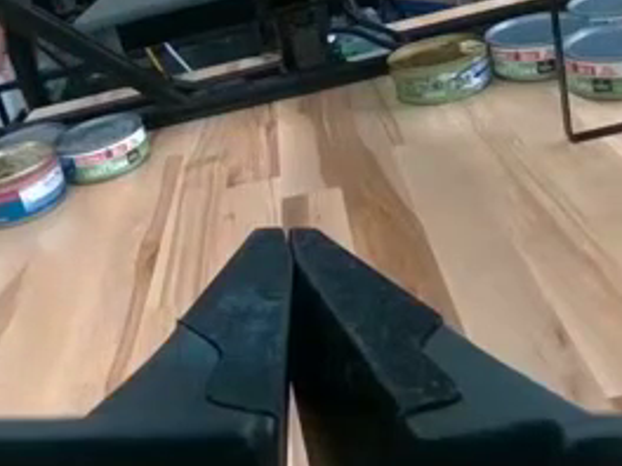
Measured side to side, is the green-labelled can located at (439, 67) larger than 11cm? Answer yes or no. No
Depth reading at the green-labelled can located at (439, 67)? About 64.2cm
